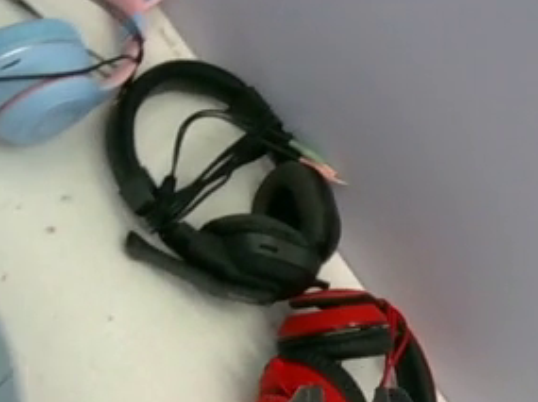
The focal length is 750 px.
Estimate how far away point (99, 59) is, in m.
0.518
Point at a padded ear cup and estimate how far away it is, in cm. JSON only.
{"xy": [293, 195], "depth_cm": 57.9}
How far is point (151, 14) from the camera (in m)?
0.596
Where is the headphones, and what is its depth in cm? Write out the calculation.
Position in the image: (263, 255)
Edge pixels: (107, 130), (338, 237)
Span in the image = √((338 - 107)² + (237 - 130)²) = 255 px
Real span ≈ 18.4 cm
Distance from the camera = focal length · real span / span in the image = 750 · 18.4 / 255 = 54.1 cm
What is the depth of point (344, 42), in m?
0.547
